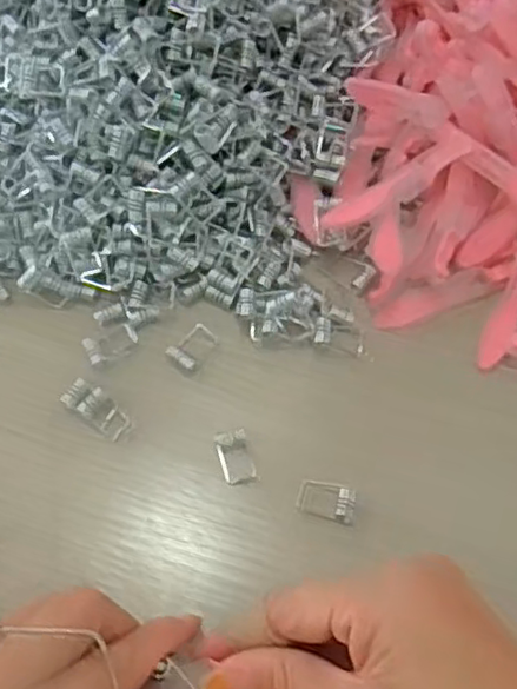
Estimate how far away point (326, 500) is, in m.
0.316
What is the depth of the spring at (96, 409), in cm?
33.5
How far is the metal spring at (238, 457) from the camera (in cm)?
32.4
